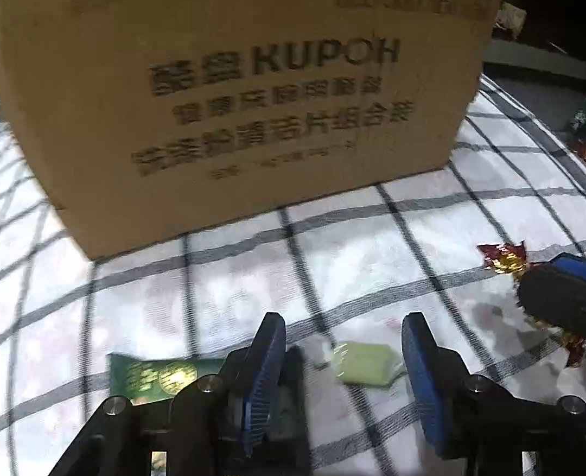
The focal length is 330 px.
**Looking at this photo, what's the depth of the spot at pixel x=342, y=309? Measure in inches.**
5.9

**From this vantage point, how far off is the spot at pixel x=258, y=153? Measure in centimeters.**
15.0

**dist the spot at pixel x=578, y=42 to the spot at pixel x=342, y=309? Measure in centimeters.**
354.3

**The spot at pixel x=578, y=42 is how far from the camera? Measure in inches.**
71.1

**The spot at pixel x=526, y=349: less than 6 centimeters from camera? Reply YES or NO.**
NO

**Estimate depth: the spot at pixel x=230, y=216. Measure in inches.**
7.0

